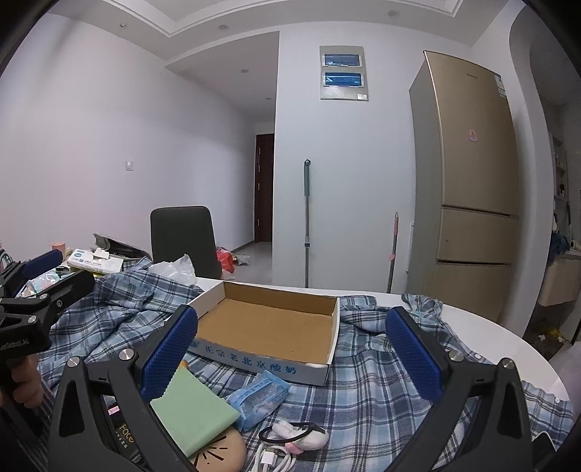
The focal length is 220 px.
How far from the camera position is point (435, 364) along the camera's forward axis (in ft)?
0.192

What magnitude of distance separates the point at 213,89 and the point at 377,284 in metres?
3.050

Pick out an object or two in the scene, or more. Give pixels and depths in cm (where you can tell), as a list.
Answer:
- open cardboard box (268, 326): 36.2 cm
- white cable (272, 459)
- tan round plush (218, 454)
- blue tissue packet (259, 397): 18.7 cm
- crumpled blue plaid shirt (366, 385): 21.6 cm

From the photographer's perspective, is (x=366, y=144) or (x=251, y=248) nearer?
(x=366, y=144)

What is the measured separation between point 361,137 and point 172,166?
1897 mm

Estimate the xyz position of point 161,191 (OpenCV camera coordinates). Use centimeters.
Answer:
(-129.5, -52.0, 195.1)

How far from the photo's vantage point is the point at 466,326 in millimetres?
320

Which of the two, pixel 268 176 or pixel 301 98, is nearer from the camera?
pixel 301 98

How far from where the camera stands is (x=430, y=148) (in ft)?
2.965

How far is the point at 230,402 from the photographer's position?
171 millimetres

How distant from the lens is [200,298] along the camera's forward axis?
37.3 centimetres

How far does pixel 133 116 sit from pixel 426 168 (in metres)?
2.290

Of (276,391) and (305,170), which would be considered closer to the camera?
(276,391)

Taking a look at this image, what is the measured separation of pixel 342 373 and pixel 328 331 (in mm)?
103

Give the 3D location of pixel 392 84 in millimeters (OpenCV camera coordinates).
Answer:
(715, -1092, 1132)

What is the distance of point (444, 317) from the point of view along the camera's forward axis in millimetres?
369

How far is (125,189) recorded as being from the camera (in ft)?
4.940

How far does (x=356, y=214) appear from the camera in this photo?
1384mm
